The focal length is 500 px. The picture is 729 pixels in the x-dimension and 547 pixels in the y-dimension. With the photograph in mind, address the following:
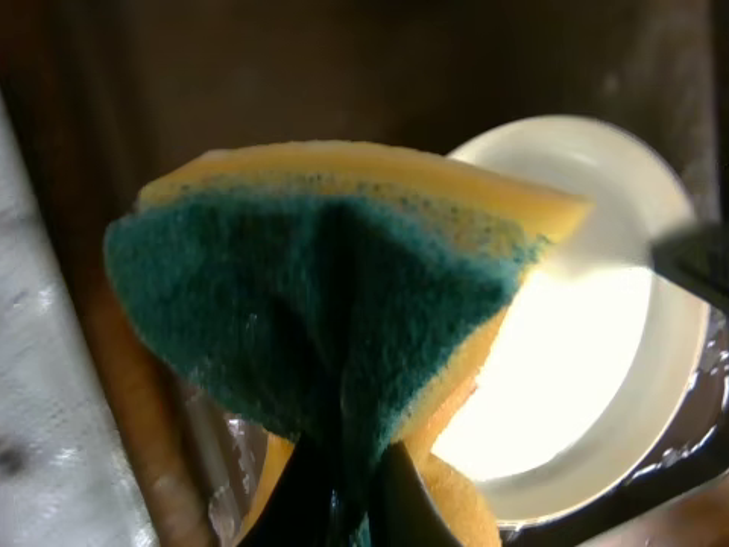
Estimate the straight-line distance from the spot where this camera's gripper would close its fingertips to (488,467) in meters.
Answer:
0.172

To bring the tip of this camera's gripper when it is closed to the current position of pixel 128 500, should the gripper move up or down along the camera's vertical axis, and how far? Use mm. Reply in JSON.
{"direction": "down", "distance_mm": 56}

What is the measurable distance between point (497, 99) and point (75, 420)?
0.218 meters

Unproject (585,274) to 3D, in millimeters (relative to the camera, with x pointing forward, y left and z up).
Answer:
(247, -110, 0)

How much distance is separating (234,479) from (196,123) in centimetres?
14.5

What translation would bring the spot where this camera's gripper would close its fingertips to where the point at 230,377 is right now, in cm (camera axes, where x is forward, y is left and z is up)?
(-1.0, 2.1, 1.6)

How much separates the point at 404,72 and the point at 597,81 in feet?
0.329

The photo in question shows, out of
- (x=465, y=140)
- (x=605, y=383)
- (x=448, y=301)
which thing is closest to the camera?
(x=448, y=301)

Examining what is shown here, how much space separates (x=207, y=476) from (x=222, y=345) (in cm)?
14.1

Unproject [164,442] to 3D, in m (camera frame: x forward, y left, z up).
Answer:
(0.194, 0.080, -0.067)

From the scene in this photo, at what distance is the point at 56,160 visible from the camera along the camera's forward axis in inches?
6.68

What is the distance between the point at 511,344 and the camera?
0.782ft

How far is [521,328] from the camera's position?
239mm

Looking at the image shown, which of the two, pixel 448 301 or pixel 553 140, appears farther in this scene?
pixel 553 140

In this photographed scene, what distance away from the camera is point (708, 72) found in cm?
25.8

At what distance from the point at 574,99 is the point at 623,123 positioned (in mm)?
32

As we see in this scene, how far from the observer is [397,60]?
0.671 feet

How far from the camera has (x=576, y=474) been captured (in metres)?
0.255

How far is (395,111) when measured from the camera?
20.7 centimetres

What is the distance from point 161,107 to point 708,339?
12.10 inches

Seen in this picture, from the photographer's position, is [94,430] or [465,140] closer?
[94,430]

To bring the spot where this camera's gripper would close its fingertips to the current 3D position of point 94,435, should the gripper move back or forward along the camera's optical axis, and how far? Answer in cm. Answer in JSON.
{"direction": "forward", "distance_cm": 8.9}

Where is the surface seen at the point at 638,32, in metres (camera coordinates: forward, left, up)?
(0.240, -0.133, 0.117)

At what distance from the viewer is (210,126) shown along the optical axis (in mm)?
185

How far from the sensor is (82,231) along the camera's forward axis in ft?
0.573

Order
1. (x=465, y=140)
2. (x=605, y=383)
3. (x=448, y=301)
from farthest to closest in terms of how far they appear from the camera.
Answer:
(x=605, y=383), (x=465, y=140), (x=448, y=301)

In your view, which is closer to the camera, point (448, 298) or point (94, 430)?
point (448, 298)
